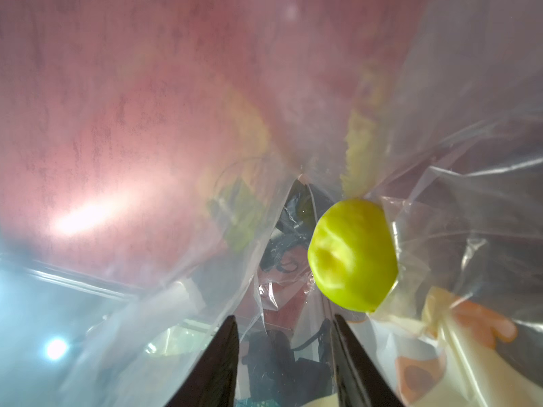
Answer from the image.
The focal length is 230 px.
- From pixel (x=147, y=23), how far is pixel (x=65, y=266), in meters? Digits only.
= 0.709
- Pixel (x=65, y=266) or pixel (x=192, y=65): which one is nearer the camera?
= pixel (x=192, y=65)
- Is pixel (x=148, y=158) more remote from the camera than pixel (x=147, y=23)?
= Yes
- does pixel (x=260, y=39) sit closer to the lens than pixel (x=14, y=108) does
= Yes
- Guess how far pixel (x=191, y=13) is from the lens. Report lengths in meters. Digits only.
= 0.487
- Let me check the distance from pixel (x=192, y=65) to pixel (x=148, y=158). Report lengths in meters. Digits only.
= 0.245
